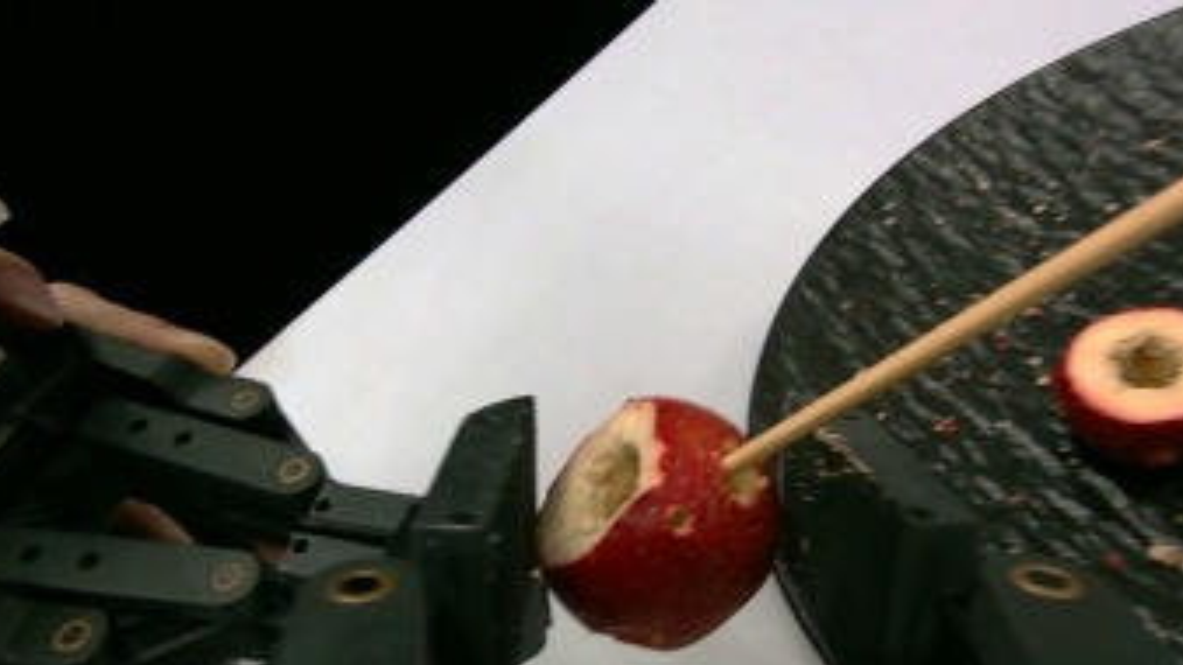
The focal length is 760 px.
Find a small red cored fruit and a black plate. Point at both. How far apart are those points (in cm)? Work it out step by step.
Small red cored fruit: at (656, 533), depth ≈ 8.5 cm
Black plate: at (1069, 148), depth ≈ 18.9 cm
Difference in the image plane ≈ 13.7 cm
Depth difference = 18.9 - 8.5 = 10.4 cm
Distance = √(difference in the image plane² + depth difference²) = √(13.7² + 10.4²) = 17.2 cm
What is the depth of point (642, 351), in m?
0.264
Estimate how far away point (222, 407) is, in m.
0.142
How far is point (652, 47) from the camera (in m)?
0.423
